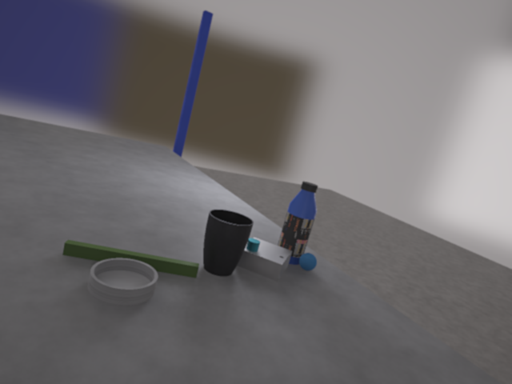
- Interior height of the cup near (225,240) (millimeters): 82
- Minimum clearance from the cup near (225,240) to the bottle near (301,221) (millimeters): 115
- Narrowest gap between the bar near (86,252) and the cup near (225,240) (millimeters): 17
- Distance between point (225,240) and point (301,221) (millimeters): 183
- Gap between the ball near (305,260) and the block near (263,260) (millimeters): 18
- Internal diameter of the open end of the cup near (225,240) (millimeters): 67
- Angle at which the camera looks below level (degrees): 11
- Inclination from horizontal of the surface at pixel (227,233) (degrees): 88
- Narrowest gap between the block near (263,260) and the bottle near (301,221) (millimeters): 11
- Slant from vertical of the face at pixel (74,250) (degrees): 0
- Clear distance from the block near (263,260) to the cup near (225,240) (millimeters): 10
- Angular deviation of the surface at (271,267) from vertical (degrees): 0
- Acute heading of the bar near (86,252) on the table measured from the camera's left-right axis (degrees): 8
